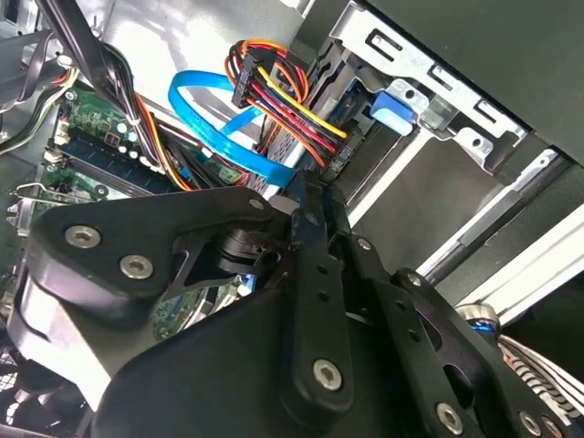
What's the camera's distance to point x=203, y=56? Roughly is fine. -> Approximately 0.28 m.
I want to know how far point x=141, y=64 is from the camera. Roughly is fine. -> Approximately 0.28 m.
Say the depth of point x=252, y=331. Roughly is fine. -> Approximately 0.07 m.
